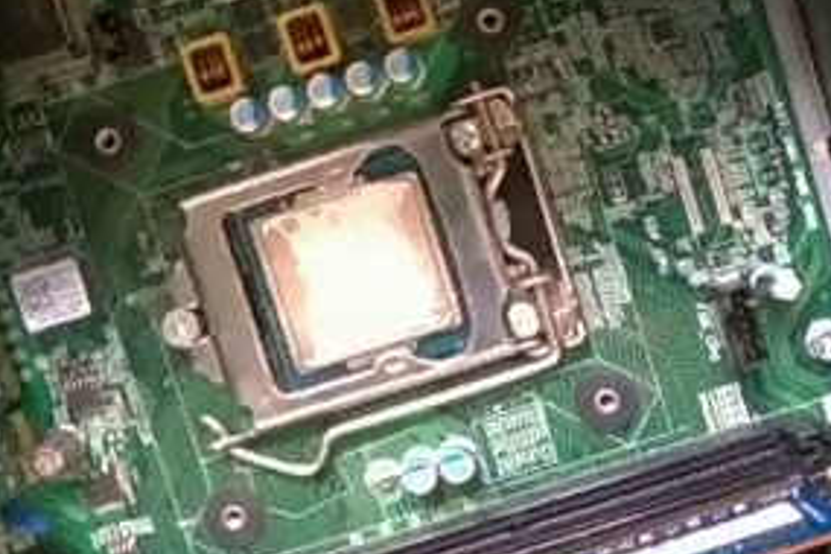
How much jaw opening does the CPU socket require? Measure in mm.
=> Roughly 50 mm.
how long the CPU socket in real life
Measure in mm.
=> Roughly 73 mm.
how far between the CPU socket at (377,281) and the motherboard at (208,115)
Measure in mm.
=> Roughly 45 mm.
